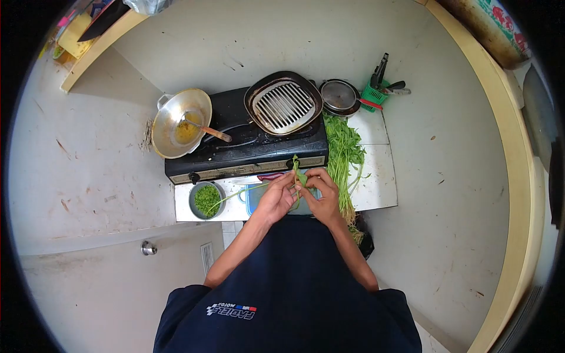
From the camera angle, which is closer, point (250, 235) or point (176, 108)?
point (250, 235)

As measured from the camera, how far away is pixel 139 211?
52.6 cm

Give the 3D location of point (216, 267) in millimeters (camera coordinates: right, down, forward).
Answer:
(-175, 210, 392)

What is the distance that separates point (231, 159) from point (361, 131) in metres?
0.613

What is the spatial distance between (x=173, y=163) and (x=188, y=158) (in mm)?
88

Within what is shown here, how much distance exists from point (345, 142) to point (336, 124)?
0.284ft

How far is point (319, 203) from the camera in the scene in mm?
414

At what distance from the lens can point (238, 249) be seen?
39.8 centimetres

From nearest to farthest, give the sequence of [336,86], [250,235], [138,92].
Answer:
[250,235] → [138,92] → [336,86]

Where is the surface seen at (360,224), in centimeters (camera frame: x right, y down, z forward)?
(50.5, 28.5, 115.7)

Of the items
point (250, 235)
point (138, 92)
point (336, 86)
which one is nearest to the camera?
point (250, 235)

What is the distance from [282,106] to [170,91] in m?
0.576

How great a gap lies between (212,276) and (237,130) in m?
0.526

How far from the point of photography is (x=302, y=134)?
67.1 centimetres

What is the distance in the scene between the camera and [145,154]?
0.575m

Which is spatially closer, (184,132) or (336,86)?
(184,132)

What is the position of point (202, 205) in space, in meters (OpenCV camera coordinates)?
(-0.380, 0.102, 0.748)

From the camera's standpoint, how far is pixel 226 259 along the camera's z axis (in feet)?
1.291

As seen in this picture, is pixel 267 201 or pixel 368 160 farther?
pixel 368 160

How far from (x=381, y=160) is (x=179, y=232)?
1.170 meters

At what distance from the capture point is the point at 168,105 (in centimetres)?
61.4

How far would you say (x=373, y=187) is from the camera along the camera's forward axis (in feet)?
2.513

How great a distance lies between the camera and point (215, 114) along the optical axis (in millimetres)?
696
